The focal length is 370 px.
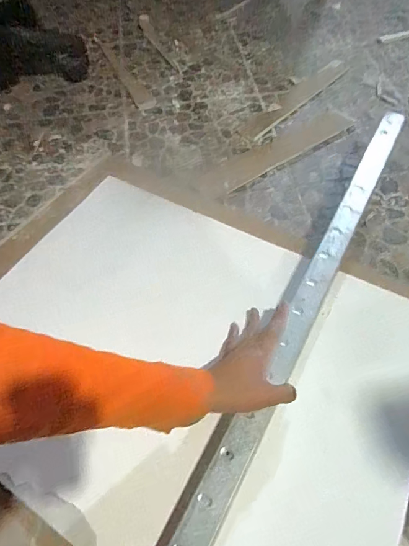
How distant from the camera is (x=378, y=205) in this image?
695 millimetres

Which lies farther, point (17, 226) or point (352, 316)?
point (17, 226)

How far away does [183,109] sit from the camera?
0.88 meters

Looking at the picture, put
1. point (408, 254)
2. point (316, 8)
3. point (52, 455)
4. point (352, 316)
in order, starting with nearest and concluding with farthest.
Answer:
point (52, 455) < point (352, 316) < point (408, 254) < point (316, 8)

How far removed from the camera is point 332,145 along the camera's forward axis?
31.36 inches

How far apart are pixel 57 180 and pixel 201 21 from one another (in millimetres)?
696

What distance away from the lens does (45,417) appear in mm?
305

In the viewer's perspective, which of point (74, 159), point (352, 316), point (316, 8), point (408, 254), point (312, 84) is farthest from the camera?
point (316, 8)

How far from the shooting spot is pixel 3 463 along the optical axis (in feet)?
1.50

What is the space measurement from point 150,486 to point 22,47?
1028mm

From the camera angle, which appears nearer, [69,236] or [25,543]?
[25,543]

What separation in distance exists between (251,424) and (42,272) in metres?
0.44

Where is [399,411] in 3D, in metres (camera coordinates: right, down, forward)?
(0.244, 0.173, 0.468)

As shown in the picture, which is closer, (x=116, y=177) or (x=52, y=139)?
(x=116, y=177)

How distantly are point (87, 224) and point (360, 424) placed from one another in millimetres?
537

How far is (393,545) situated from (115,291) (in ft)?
1.72

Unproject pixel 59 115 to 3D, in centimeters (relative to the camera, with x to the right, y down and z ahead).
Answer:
(-34.8, -37.7, 89.9)

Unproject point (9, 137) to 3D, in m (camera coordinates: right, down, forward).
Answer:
(-0.452, -0.314, 0.868)

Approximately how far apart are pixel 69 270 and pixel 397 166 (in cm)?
66.5

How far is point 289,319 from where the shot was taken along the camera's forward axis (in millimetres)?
492

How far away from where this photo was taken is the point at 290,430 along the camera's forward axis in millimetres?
472

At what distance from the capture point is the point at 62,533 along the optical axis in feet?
1.38

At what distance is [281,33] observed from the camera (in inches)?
40.59
